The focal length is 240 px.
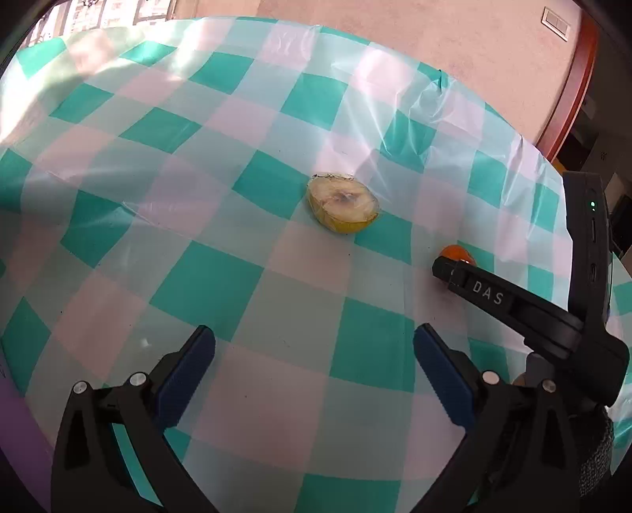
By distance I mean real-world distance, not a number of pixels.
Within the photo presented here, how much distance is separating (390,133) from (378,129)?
0.01 meters

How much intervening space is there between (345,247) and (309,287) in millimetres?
53

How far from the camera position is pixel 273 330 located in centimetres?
13.5

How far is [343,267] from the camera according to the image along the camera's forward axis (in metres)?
0.18

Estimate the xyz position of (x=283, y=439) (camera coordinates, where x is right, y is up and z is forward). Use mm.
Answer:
(-16, -90, 96)

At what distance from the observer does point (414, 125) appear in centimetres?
21.7

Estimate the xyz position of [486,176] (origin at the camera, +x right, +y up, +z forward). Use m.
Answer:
(0.203, 0.098, 0.225)

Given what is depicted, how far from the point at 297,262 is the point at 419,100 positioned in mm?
214

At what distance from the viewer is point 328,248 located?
0.629 feet

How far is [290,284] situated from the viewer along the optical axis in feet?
0.52

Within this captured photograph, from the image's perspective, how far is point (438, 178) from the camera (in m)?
0.23

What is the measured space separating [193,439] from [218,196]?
0.17 metres

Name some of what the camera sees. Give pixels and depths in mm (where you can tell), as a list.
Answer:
- orange (456, 251): 191 mm
- switch plate (557, 23)
- pink wall (434, 35)
- tablecloth (197, 276): 143 mm

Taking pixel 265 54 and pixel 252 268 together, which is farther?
pixel 265 54

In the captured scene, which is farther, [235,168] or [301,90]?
[301,90]

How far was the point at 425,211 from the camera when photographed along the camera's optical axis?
0.785 feet

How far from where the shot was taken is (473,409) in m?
0.05

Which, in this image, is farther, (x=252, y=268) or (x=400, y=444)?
(x=252, y=268)
